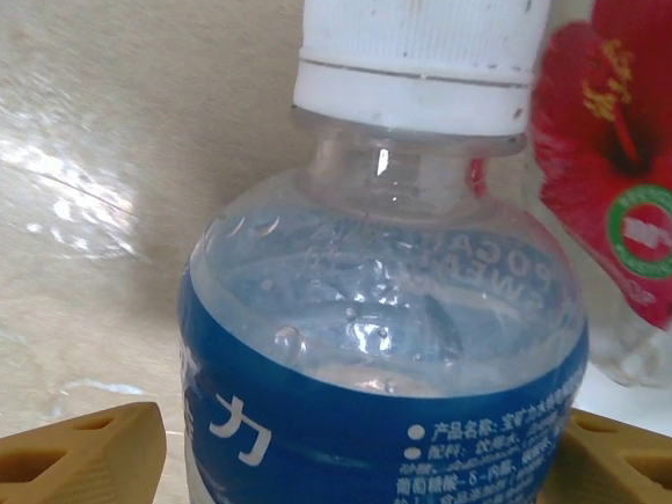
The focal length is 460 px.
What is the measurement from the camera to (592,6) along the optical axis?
6.6 cm

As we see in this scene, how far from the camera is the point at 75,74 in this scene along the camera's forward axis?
8.8cm

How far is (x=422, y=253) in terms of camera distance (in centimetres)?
6.4

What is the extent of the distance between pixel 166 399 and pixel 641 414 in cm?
14.1

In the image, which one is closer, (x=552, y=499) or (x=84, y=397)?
(x=552, y=499)

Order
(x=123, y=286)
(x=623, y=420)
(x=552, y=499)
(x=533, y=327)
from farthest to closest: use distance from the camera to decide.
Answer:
(x=623, y=420)
(x=123, y=286)
(x=552, y=499)
(x=533, y=327)

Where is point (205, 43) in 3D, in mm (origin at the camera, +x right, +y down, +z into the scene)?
(-25, -40, 87)

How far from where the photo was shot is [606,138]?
0.211 ft

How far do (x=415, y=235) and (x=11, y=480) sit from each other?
2.92 inches

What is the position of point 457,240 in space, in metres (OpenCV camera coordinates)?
(0.018, -0.002, 0.066)

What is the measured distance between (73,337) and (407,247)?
9.2 cm

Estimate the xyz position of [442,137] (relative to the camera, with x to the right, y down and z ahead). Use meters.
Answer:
(0.014, -0.015, 0.061)

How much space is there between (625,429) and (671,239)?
3.7cm

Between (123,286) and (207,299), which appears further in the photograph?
(123,286)

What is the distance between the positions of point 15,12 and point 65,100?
0.016 meters

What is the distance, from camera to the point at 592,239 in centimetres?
7.0

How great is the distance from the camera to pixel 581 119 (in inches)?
2.69

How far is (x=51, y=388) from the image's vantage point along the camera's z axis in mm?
119

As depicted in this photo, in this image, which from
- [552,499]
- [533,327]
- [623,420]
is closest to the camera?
[533,327]

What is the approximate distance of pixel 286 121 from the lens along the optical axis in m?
0.094

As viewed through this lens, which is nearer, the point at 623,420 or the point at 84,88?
the point at 84,88

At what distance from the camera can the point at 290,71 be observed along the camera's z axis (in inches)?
3.55

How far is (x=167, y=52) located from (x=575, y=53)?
71mm
